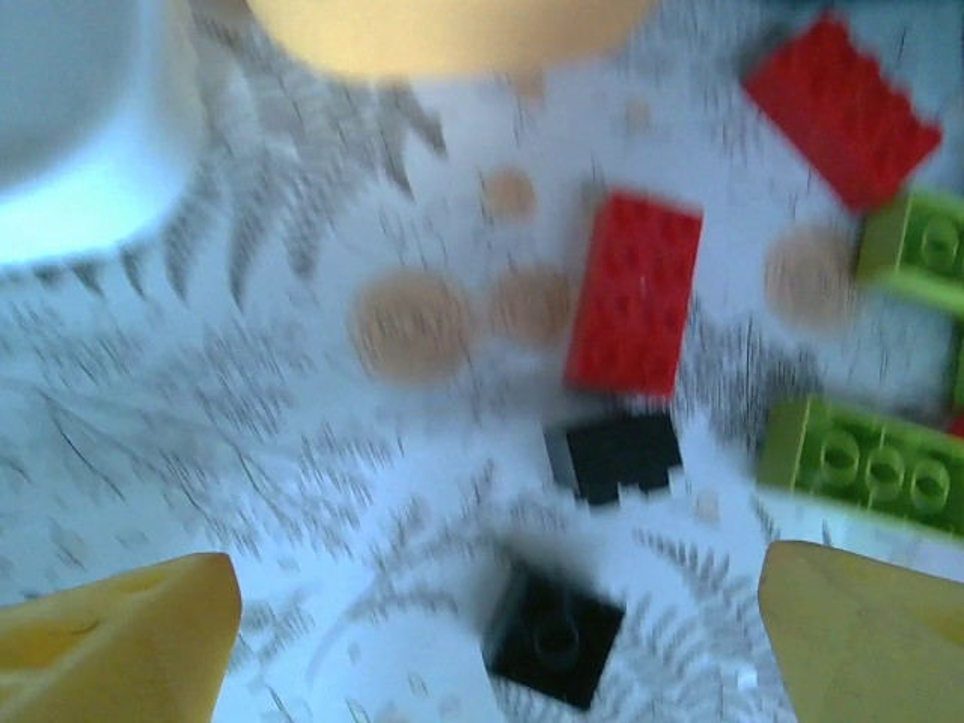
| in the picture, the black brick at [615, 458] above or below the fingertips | above |
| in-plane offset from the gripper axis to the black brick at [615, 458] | 3.4 centimeters right, 2.5 centimeters down |
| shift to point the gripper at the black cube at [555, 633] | 1.7 centimeters right, 7.0 centimeters down |
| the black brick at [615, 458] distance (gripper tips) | 8.0 centimeters |
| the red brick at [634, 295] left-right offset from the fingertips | 4.4 centimeters right |
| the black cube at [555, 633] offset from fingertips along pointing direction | 4.7 centimeters |
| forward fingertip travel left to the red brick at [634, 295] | 10.6 centimeters |
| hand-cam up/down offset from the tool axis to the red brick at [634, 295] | 1.0 centimeters up |
